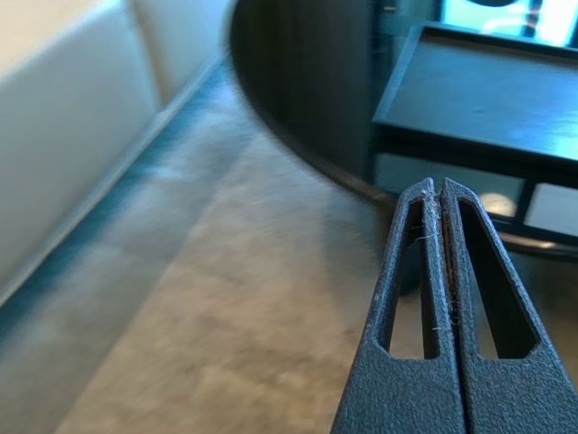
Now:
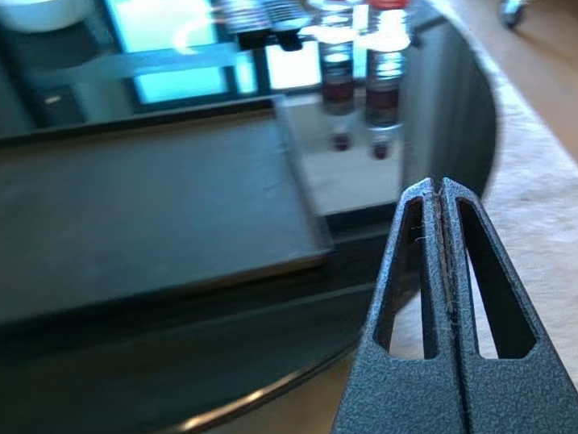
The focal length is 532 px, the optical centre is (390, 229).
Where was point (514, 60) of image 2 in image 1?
hidden
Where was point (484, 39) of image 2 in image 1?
hidden
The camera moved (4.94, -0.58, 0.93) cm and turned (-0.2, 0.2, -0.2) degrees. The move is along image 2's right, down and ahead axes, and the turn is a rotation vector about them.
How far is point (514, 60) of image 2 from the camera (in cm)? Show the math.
In image 1: hidden, so can't triangulate
Depth: about 163.1 cm
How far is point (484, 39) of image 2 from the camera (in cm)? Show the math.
In image 1: hidden, so can't triangulate
Depth: about 171.3 cm
